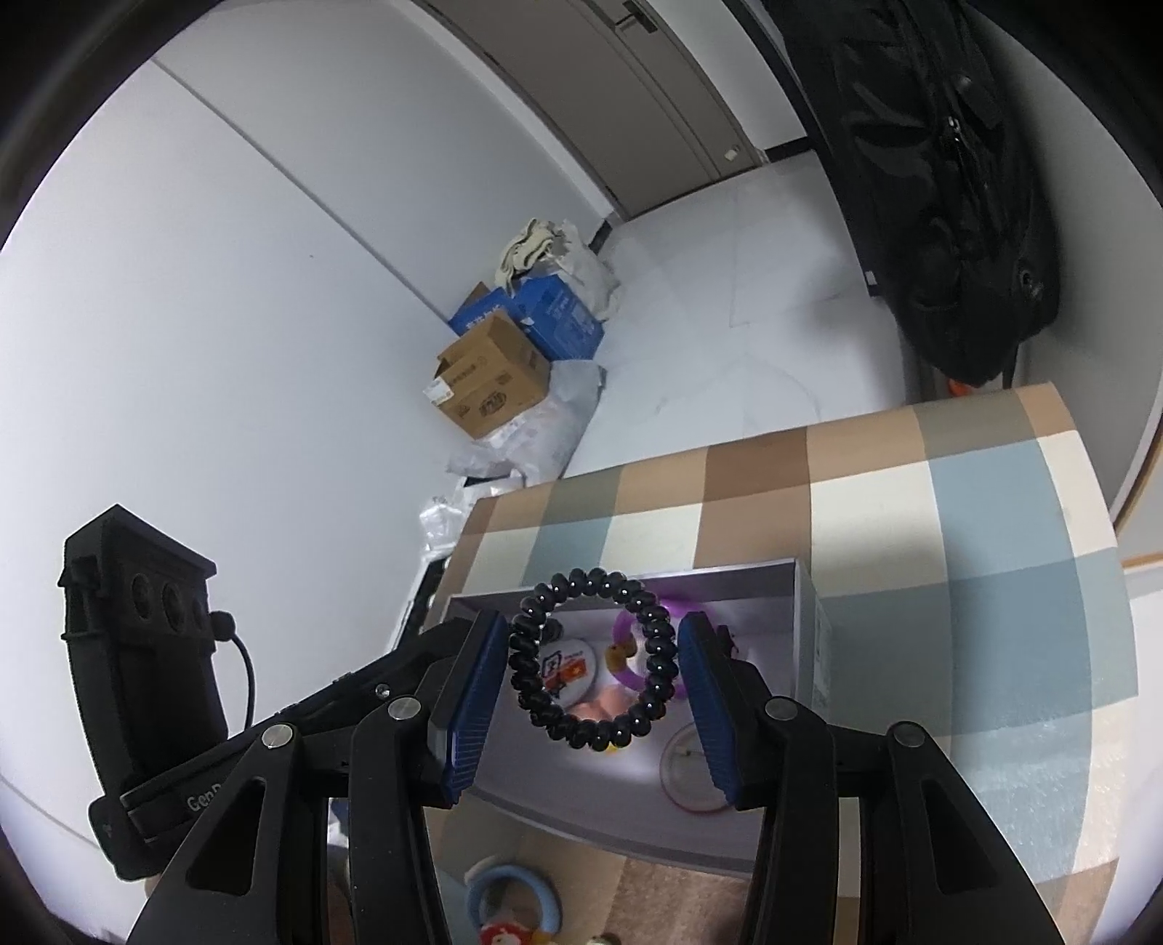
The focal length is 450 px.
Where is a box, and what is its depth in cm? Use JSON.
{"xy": [491, 375], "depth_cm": 105.4}
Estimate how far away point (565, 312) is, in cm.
125.5
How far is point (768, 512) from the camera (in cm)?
21.6
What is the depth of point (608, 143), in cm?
173.1
